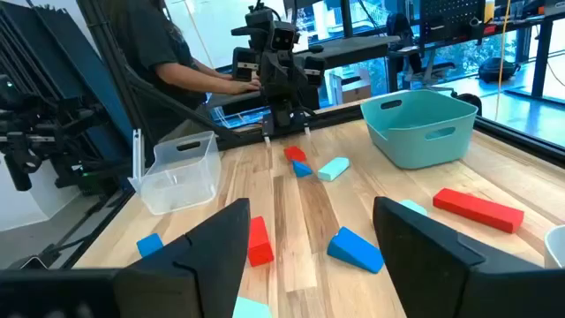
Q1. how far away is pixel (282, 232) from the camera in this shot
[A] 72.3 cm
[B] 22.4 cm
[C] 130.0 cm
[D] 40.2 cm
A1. [D]

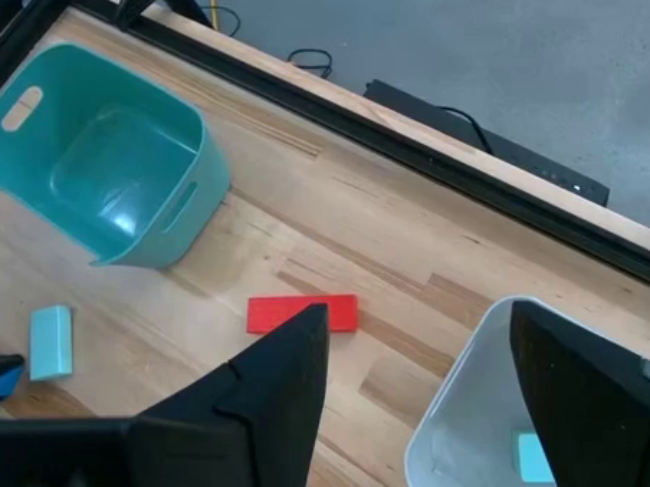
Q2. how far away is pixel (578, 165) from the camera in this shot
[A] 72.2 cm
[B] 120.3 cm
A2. [B]

